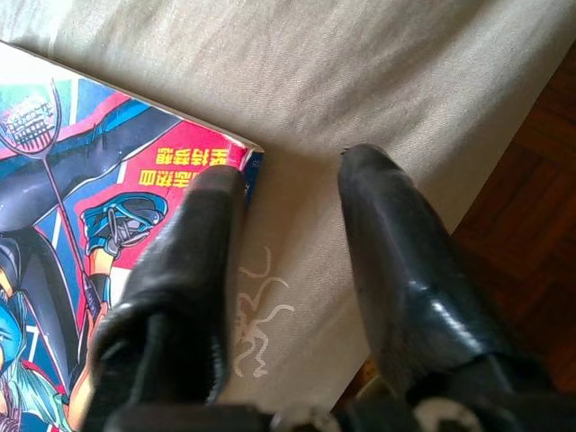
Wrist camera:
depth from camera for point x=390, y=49 Point x=390, y=49 sits about 12.9 cm away.
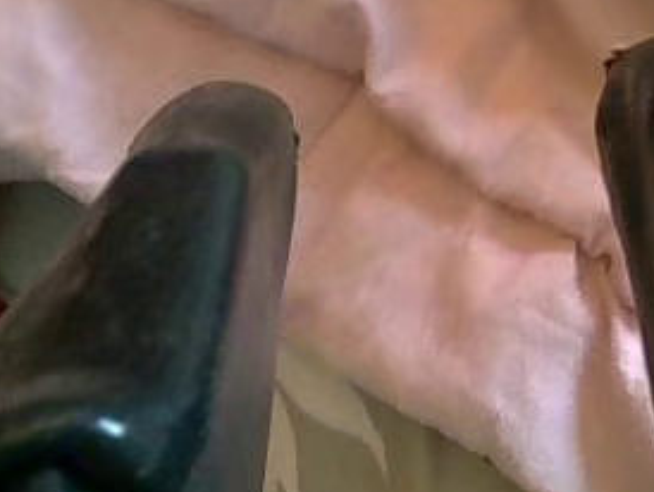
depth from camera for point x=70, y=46 Point x=70, y=46 sits about 20.8 cm away.
